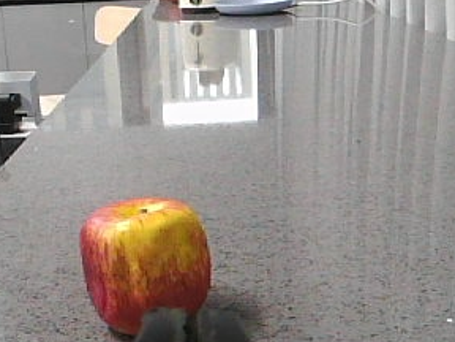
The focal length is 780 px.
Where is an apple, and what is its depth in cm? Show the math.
Location: (147, 258)
Edge pixels: (86, 277), (208, 250)
Size in pixels = sqrt((208 - 86)^2 + (277 - 250)^2) = 125 px
Real size: about 6.6 cm
Distance = focal length * real size / size in pixels = 780 * 6.6 / 125 = 41.2 cm
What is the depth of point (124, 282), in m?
0.39
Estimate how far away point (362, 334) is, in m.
0.41
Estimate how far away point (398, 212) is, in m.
0.58
